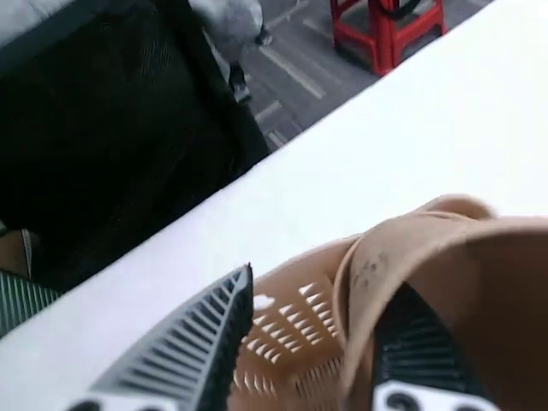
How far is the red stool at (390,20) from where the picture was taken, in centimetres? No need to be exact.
About 132 cm.

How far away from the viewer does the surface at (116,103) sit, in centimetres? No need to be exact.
About 49 cm.

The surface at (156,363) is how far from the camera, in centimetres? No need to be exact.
About 9 cm.

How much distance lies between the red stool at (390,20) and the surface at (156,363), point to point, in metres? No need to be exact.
About 1.47 m.

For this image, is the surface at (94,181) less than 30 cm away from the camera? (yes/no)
No.

